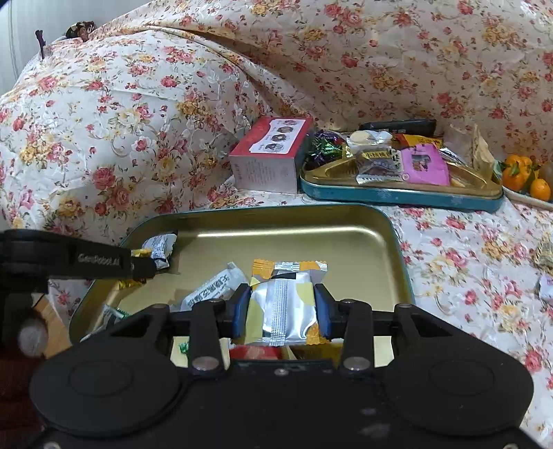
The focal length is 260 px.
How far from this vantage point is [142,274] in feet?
0.550

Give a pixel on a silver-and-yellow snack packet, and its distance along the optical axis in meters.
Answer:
(287,304), 0.126 meters

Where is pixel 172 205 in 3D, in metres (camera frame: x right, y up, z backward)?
(-0.156, 0.030, -0.339)

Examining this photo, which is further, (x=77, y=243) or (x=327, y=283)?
(x=327, y=283)

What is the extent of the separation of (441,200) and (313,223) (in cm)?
17.2

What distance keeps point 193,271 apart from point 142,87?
0.864 ft

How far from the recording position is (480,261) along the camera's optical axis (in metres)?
0.217

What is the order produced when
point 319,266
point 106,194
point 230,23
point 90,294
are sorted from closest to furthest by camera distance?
1. point 319,266
2. point 90,294
3. point 106,194
4. point 230,23

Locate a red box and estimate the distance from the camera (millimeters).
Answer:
(272, 152), 346 millimeters

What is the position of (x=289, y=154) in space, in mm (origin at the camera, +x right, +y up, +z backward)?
(8, 98, -338)

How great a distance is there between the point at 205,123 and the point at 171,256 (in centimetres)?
19.7

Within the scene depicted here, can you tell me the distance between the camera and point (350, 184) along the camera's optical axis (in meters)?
0.318

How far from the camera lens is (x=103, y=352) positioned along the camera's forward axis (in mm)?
50

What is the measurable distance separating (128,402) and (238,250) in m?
0.253

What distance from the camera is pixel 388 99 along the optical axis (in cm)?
39.3

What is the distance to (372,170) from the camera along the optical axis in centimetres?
30.1

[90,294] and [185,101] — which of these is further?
[185,101]

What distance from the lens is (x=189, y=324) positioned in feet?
0.270

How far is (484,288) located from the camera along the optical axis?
0.192 meters
